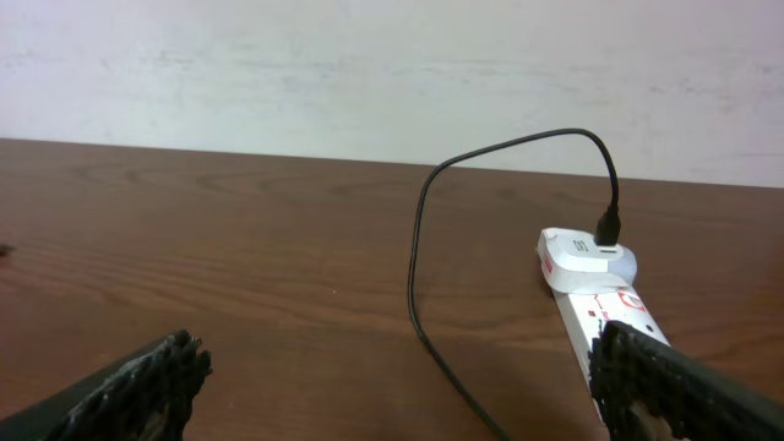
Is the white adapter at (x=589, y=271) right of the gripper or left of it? For the white adapter at (x=589, y=271), it's right.
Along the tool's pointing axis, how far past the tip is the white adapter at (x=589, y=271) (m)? About 0.208m.
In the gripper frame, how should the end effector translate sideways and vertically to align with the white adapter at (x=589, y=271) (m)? It's 0.165m to the right and 0.104m down.
